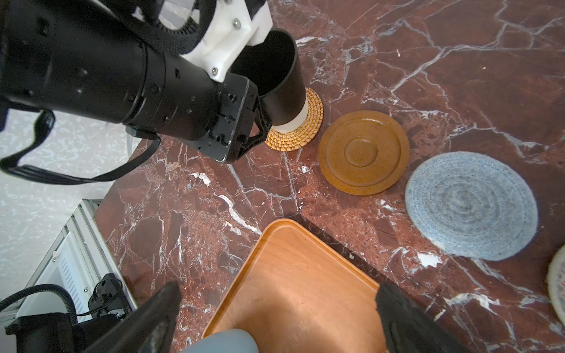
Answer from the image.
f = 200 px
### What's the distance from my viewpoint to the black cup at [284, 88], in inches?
That's 9in.

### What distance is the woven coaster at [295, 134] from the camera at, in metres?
The depth is 0.31m.

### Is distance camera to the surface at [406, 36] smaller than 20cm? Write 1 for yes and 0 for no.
0

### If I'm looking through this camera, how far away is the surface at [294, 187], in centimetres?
It's roughly 29cm from the lens.

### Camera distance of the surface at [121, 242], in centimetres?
Roughly 40cm.

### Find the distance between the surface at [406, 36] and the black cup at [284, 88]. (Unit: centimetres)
Around 21cm.

